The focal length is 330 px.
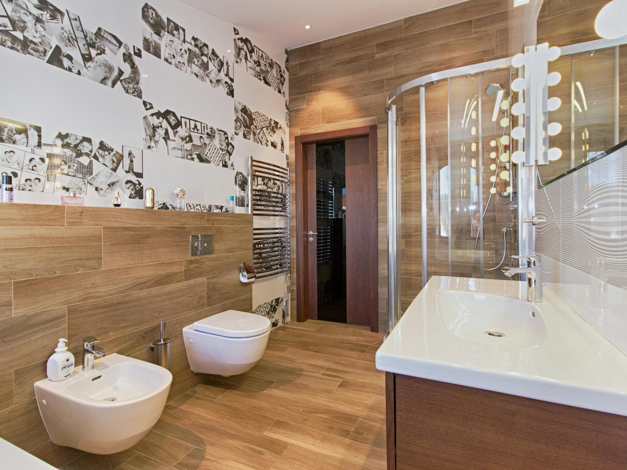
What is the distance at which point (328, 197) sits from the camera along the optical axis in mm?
3833

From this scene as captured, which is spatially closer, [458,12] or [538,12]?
[538,12]

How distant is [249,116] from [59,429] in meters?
2.60

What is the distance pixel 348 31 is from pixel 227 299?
9.20ft

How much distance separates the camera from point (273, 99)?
136 inches

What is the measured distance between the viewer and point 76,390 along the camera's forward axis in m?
1.50

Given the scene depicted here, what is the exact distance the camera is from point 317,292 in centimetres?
381

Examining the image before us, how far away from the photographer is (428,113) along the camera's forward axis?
96.3 inches

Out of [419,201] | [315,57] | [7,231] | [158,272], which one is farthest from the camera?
[315,57]

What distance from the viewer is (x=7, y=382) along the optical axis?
1395 millimetres

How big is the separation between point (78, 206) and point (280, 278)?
2.12 meters

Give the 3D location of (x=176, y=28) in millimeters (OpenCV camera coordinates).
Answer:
(-969, -1467, 2354)

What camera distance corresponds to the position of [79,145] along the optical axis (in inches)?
68.3

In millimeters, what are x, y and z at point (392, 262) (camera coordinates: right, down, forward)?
(686, 240, 2882)

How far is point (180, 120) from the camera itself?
235 cm

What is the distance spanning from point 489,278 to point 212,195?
207cm

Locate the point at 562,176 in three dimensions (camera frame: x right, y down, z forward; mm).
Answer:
(852, -199, 1140)

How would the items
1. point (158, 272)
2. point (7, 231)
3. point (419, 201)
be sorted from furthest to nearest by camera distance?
point (419, 201)
point (158, 272)
point (7, 231)

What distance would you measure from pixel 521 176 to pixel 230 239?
2132 mm

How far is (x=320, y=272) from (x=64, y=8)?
3018mm

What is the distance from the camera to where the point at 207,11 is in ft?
8.65

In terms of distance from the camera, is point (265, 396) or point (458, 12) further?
point (458, 12)

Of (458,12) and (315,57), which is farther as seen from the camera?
(315,57)
